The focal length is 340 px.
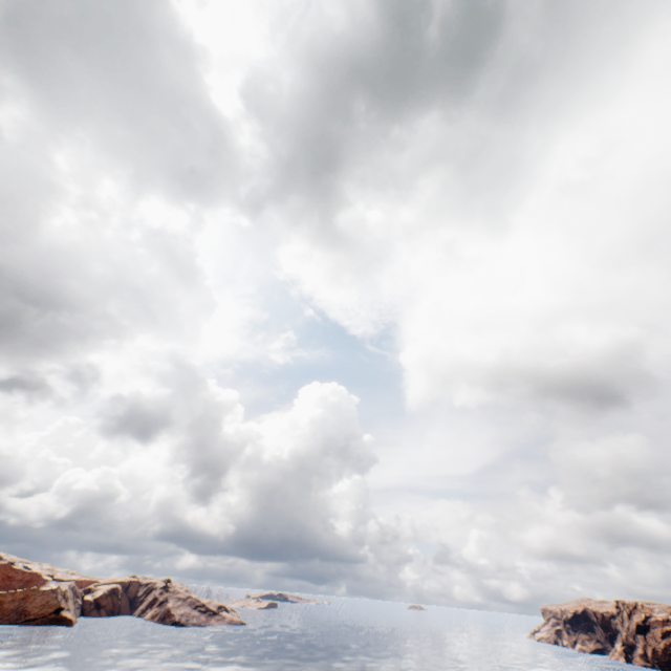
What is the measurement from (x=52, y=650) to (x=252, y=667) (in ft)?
121

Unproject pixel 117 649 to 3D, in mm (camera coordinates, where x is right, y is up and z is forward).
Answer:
(-43040, -62123, 66375)

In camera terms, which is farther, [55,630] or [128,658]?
[55,630]

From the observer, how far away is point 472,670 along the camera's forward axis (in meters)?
74.4

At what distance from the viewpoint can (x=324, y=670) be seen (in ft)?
210

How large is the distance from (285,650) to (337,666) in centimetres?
1740

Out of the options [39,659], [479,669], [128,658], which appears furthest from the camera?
[479,669]

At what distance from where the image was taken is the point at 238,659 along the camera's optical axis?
6631 centimetres

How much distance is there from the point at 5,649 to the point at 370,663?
6956cm

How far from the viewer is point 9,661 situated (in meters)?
53.7

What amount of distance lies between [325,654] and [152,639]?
4084 cm

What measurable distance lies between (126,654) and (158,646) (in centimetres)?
1122

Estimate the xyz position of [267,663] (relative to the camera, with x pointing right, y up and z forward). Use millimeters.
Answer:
(-13278, -64331, 65875)

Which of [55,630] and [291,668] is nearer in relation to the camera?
[291,668]

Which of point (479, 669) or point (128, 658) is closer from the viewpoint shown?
point (128, 658)

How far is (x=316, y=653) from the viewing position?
77.9 meters

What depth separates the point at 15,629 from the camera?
251ft

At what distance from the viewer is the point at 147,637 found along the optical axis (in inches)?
3132

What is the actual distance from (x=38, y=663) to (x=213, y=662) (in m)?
27.9

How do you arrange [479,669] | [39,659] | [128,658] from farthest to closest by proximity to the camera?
[479,669] → [128,658] → [39,659]

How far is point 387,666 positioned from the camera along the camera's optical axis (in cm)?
7169

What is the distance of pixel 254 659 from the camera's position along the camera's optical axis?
67.4 meters

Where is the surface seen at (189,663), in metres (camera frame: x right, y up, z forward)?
(-26.63, -59.66, 61.09)
